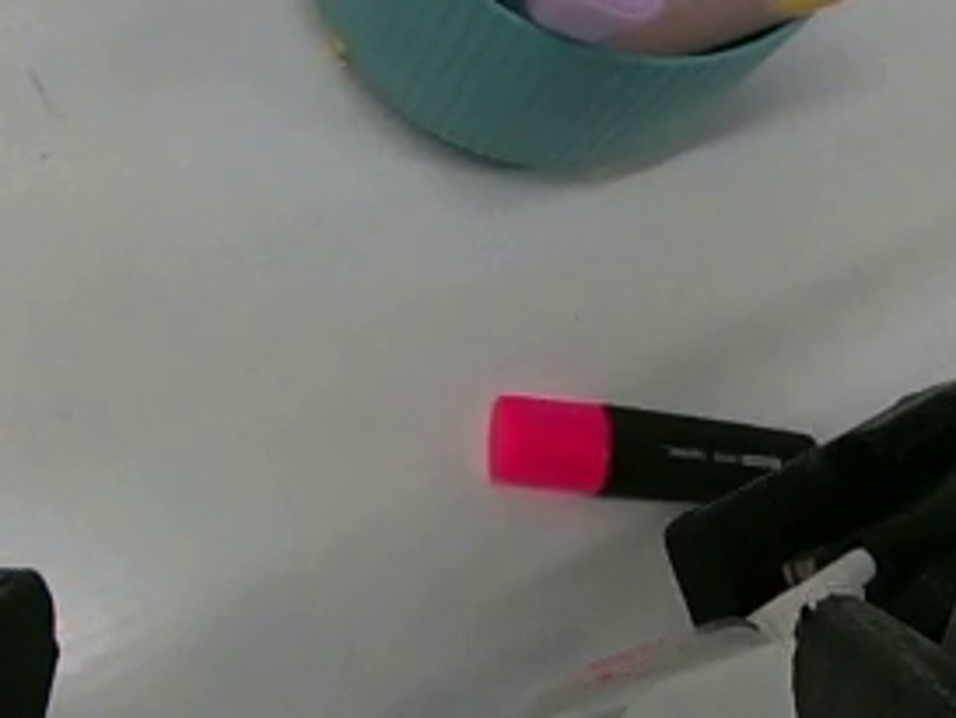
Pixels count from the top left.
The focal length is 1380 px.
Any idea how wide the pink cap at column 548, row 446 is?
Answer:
around 3.5 centimeters
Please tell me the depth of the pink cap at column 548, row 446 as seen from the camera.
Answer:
around 40.0 centimeters
